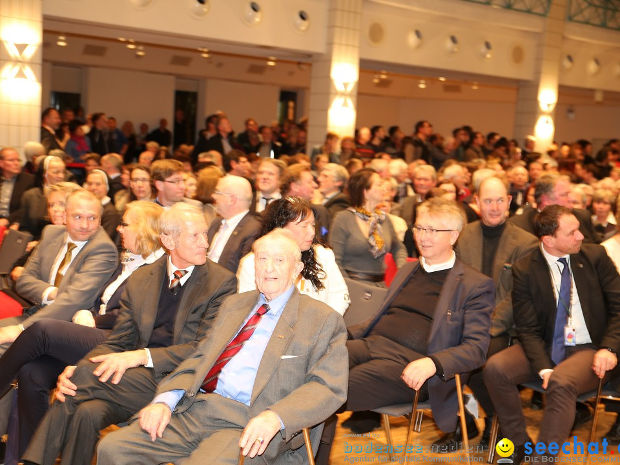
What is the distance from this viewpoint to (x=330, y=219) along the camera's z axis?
5.97 m

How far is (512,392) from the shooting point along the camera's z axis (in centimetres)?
382

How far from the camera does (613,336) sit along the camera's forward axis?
12.5 feet

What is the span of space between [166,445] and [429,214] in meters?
1.81

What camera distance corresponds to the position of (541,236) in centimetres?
402

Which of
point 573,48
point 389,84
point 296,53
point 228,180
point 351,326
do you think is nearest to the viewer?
point 351,326

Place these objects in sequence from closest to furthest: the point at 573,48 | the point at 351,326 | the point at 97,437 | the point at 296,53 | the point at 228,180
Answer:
1. the point at 97,437
2. the point at 351,326
3. the point at 228,180
4. the point at 296,53
5. the point at 573,48

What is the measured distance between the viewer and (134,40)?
12.9m

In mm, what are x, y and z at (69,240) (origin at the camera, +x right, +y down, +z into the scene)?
(-1467, 49, 4263)

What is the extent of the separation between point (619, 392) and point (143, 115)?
15.7 meters

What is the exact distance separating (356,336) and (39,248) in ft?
6.74

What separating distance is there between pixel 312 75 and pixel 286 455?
10.3 m

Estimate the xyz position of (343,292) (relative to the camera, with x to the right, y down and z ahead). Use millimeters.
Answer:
(192, 339, 3992)

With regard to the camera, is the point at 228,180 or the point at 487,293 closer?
the point at 487,293

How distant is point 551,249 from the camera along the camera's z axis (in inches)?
158

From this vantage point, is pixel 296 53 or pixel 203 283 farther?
pixel 296 53

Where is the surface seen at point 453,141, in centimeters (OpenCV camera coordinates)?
(260, -165, 1285)

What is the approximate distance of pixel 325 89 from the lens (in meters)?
12.2

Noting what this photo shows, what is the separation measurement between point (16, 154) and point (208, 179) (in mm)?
2381

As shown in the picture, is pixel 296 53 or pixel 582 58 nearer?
pixel 296 53

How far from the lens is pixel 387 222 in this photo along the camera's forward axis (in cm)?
546

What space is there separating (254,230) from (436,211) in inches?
57.5

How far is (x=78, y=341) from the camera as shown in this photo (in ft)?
11.4
